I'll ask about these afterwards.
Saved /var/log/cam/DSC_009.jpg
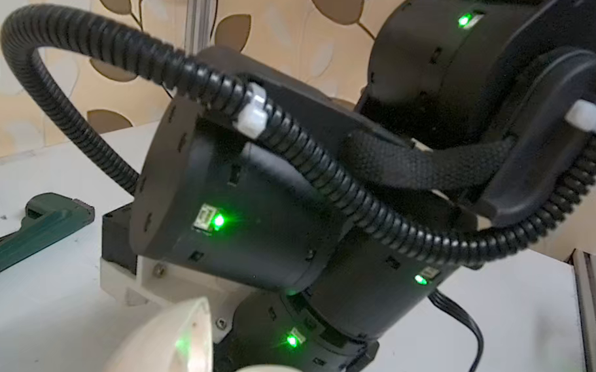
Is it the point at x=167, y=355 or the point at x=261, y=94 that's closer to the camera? the point at x=167, y=355
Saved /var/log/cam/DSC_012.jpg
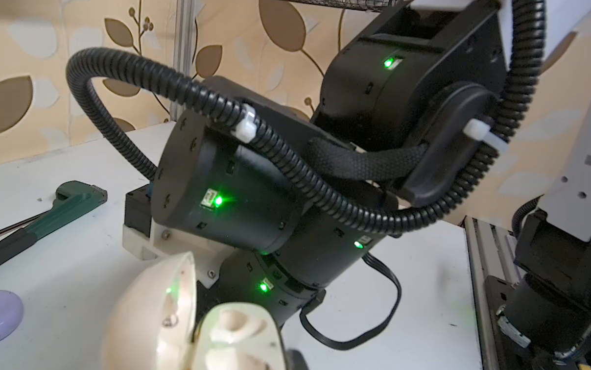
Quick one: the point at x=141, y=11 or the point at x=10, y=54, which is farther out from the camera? the point at x=141, y=11
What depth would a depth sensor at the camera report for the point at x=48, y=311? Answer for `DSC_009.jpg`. 34.5 cm
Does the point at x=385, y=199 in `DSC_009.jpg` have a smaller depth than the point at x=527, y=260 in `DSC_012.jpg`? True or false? true
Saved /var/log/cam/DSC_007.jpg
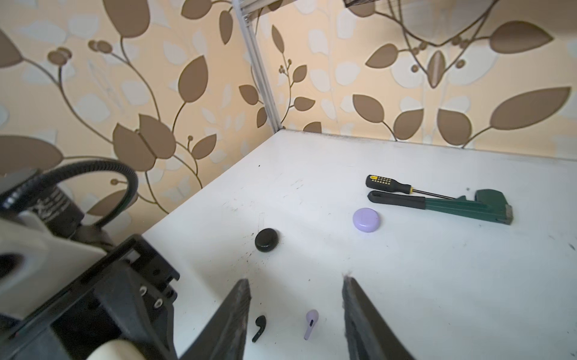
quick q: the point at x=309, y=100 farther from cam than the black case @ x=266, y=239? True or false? true
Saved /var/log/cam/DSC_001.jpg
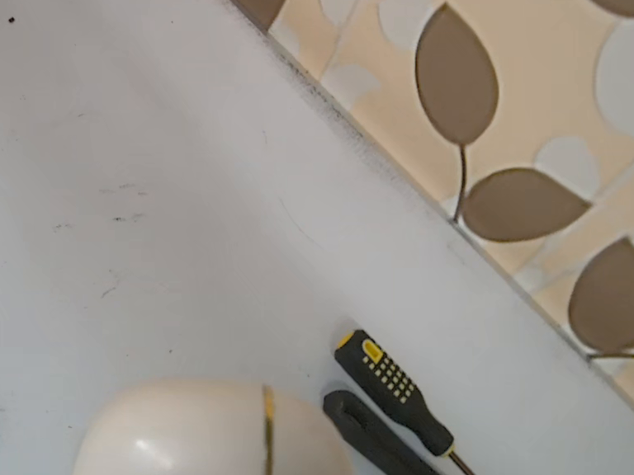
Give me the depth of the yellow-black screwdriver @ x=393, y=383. 38.0 cm
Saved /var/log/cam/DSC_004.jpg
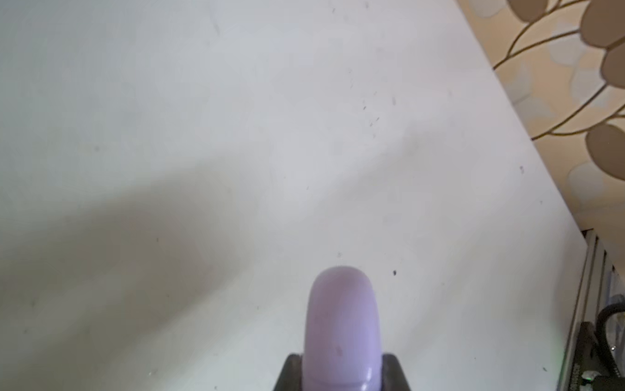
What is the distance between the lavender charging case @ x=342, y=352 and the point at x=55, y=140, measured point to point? 16.4 cm
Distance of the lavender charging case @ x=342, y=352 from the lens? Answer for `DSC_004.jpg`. 7.3 cm
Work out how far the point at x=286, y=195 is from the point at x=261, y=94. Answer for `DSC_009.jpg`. 3.3 cm
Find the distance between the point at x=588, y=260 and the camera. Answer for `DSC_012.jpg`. 33.4 cm
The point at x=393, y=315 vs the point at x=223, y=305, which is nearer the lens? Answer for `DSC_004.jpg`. the point at x=223, y=305
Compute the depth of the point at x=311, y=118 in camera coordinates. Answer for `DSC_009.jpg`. 12.7 cm
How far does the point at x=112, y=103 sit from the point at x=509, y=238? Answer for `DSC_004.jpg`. 38.9 cm
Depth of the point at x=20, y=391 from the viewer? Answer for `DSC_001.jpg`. 28.1 cm
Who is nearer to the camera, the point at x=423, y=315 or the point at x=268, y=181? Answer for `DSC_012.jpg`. the point at x=268, y=181
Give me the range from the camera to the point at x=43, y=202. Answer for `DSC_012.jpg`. 40.9 cm
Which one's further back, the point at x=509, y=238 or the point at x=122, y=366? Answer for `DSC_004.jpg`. the point at x=509, y=238
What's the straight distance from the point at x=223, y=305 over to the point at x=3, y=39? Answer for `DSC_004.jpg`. 15.8 cm
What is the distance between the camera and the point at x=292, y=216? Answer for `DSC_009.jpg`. 13.4 cm
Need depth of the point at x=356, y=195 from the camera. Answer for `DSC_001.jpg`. 51.0 cm
